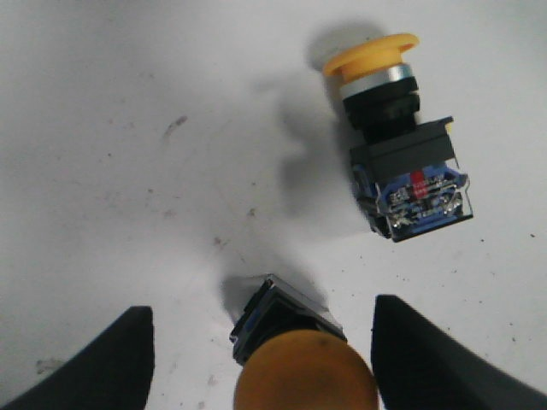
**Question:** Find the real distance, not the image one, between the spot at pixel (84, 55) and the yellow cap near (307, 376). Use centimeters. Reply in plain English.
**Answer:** Close to 16.2 cm.

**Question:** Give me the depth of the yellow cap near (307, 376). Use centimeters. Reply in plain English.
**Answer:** 11.0 cm.

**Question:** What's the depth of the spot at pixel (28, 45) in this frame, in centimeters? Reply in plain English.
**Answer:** About 18.6 cm from the camera.

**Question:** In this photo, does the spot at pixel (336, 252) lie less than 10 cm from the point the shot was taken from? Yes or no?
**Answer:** no

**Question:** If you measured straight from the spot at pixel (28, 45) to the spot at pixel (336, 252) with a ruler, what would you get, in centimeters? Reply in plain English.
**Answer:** The distance is about 16.6 cm.

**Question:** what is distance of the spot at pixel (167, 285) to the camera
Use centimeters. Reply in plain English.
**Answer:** The depth is 19.2 cm.

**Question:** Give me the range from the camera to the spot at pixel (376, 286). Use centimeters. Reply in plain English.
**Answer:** The camera is 19.6 cm from the spot at pixel (376, 286).

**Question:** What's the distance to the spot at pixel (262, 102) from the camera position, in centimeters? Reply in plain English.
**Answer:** It's 19.1 cm away.

